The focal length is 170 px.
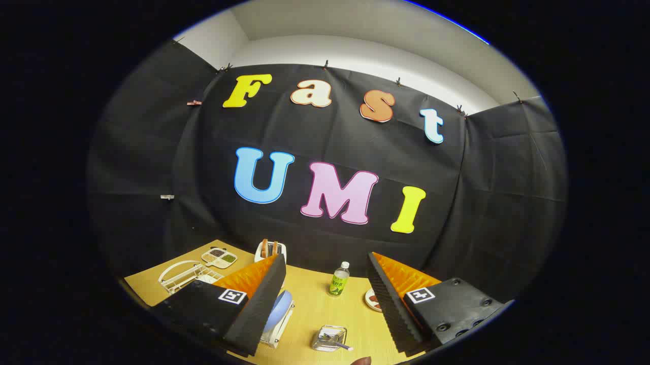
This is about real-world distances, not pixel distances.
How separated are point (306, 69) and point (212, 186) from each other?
3.307ft

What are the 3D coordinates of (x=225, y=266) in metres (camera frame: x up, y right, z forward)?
(-0.390, -0.454, 0.545)

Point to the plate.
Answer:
(279, 310)

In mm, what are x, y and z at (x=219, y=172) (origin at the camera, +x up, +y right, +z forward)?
(112, -625, 795)

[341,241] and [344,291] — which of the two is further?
[341,241]

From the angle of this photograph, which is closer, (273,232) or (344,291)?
(344,291)

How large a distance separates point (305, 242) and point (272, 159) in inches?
20.34

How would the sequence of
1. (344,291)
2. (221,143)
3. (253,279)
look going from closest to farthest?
1. (253,279)
2. (344,291)
3. (221,143)

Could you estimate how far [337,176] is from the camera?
2.679ft

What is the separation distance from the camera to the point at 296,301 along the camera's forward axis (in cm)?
46.8

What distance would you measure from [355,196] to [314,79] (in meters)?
0.828

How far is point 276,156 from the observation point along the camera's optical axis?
80.4 centimetres

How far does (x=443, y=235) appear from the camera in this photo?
85.0 centimetres

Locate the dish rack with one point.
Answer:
(277, 332)

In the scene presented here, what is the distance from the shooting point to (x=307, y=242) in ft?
2.679

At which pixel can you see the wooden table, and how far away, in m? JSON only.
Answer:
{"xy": [315, 309], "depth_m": 0.435}

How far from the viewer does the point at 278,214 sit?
81.3 centimetres

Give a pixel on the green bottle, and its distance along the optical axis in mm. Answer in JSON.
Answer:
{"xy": [339, 280], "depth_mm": 516}

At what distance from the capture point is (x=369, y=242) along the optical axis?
82.7 cm

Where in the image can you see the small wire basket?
(329, 338)

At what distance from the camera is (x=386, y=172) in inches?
32.50

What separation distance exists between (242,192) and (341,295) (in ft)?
2.455
